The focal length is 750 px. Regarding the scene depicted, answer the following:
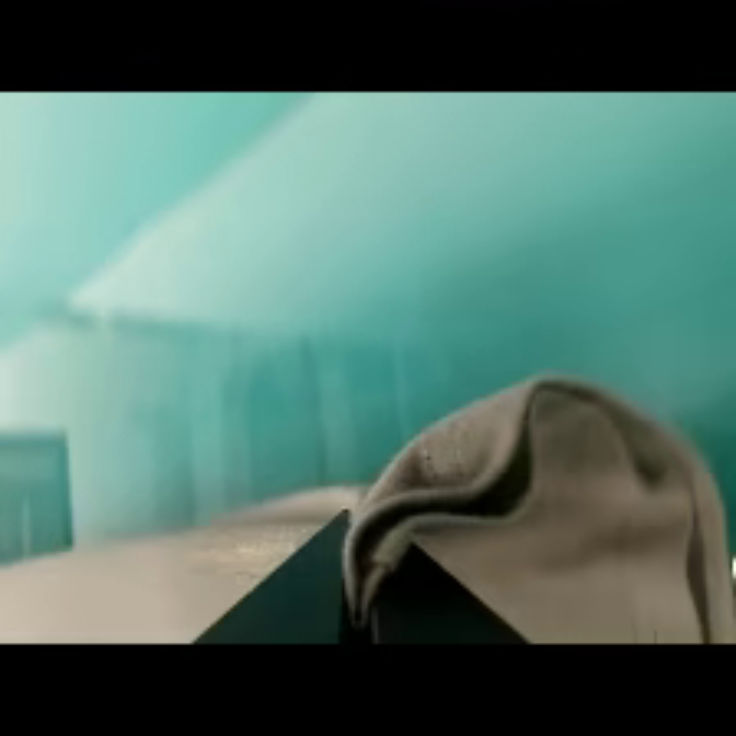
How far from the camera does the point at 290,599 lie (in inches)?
5.59

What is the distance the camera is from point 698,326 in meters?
0.229

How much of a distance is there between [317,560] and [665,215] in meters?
0.162

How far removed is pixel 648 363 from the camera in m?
0.237

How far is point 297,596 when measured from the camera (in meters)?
0.143

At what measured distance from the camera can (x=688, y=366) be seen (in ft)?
0.752

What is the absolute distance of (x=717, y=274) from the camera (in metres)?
0.226

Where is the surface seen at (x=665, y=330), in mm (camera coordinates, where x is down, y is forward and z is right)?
(-24, 235, 107)

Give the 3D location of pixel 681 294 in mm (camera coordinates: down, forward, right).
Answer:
(-35, 232, 111)

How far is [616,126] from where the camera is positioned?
25.0 cm

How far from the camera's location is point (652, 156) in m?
0.241

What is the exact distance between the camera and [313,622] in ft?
0.441

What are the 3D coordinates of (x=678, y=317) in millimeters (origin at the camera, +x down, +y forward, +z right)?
(-28, 232, 110)
